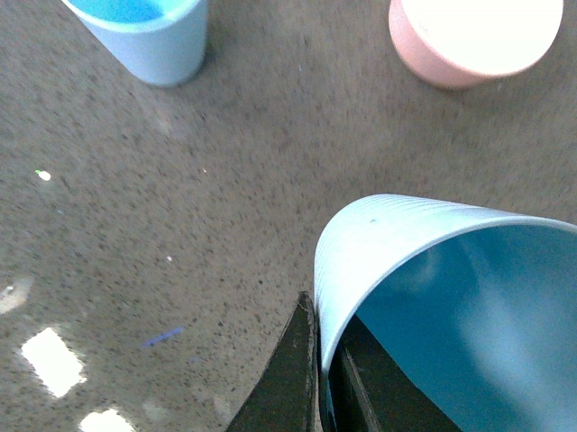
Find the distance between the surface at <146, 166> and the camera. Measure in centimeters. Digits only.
23.6
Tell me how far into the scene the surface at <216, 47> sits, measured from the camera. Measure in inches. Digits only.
9.9
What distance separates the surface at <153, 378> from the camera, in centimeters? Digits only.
22.5
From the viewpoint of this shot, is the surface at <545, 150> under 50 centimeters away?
yes
